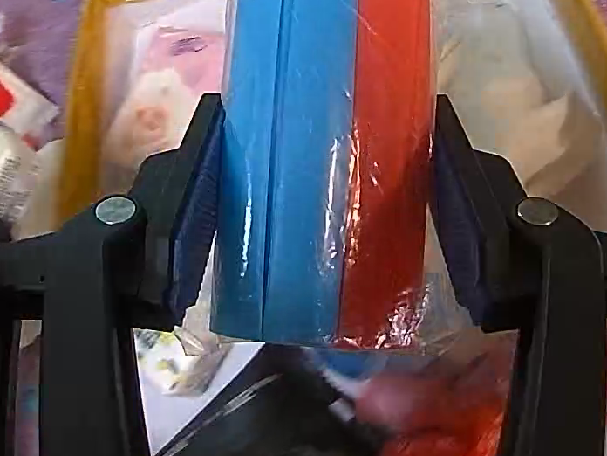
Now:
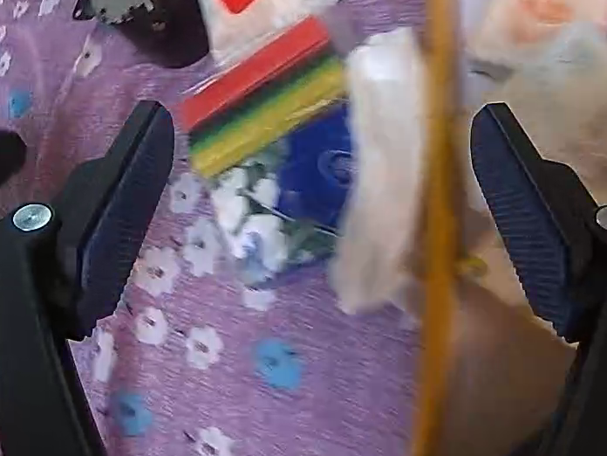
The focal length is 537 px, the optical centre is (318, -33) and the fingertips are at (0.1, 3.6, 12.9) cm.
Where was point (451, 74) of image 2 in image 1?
[74, 180]
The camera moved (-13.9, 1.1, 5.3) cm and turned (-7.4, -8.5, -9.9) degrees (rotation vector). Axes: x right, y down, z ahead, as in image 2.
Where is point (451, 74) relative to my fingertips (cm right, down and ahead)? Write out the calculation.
Same point in image 1: (74, 180)
Lens distortion: too large to triangulate
Depth by eye ≈ 19.8 cm
Right of the camera ≈ 5.1 cm
Down from the camera ≈ 4.1 cm
Offset = (right, down, depth) - fingertips = (5.1, 4.1, 19.8) - (0.1, 3.6, 12.9) = (5.0, 0.5, 6.9) cm
Would closing now pinch that exact spot? no
